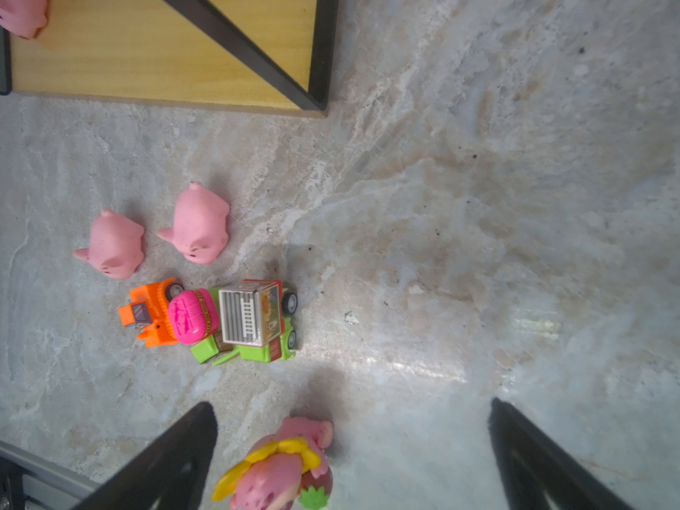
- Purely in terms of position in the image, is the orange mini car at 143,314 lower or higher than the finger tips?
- higher
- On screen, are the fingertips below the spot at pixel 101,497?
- no
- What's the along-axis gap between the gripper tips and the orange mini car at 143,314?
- 9 cm
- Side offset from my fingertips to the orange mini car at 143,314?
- left 14 cm
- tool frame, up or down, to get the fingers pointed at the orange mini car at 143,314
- down
